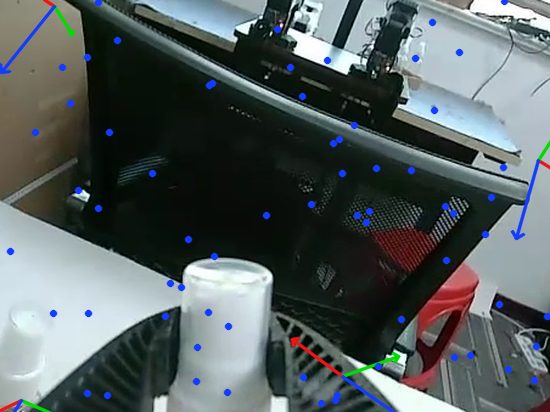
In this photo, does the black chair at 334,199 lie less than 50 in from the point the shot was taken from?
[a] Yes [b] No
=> a
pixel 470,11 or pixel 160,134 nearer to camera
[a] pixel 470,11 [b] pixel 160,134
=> b
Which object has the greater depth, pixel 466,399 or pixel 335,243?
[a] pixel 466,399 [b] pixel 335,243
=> a
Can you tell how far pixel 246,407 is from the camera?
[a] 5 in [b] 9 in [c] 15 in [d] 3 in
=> a
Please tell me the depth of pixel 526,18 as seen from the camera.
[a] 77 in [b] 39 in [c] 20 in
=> a
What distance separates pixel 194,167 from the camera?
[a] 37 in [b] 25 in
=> b
